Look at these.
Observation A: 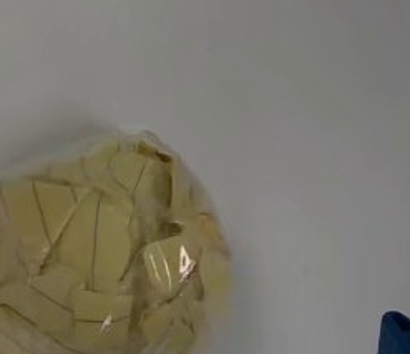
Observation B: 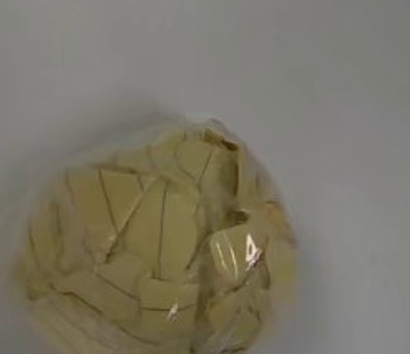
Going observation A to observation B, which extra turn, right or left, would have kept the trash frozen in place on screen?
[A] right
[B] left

A

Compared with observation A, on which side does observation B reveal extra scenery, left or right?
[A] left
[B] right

A

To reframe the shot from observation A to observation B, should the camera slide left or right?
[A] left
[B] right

A

